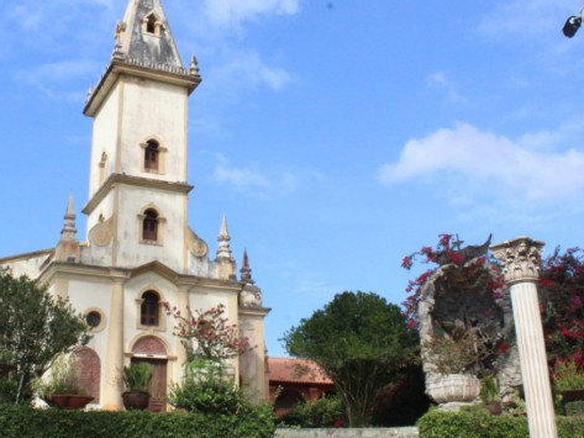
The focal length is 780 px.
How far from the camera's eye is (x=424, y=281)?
24.2 meters

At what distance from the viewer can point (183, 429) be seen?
16186mm

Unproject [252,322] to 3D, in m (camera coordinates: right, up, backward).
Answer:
(-1.62, -4.22, -31.68)

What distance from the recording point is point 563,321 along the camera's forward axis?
77.3 feet

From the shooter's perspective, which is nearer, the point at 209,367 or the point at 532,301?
the point at 532,301

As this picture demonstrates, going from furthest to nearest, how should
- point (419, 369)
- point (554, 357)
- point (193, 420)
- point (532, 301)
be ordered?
point (419, 369), point (554, 357), point (193, 420), point (532, 301)

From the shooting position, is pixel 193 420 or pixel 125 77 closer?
pixel 193 420

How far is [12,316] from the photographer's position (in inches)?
699

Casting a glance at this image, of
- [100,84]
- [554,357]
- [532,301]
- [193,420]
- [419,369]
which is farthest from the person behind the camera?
[100,84]

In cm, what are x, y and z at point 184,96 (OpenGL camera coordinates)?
(-442, 504, -3171)

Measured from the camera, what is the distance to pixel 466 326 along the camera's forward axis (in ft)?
77.9

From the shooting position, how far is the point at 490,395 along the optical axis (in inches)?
769

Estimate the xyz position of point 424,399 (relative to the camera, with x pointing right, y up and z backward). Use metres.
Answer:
(4.43, -6.08, -26.80)

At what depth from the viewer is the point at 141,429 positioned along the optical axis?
15.8 metres

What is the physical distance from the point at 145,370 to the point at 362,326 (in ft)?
40.9

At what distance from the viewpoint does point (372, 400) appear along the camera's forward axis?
26881 millimetres

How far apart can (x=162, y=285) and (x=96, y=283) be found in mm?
2486

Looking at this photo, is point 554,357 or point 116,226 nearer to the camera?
point 554,357

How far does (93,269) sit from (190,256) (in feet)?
13.5

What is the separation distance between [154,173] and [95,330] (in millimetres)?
6997

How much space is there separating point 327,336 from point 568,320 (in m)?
9.55

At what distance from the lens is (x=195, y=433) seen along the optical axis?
1629cm

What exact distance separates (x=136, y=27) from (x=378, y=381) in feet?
57.0
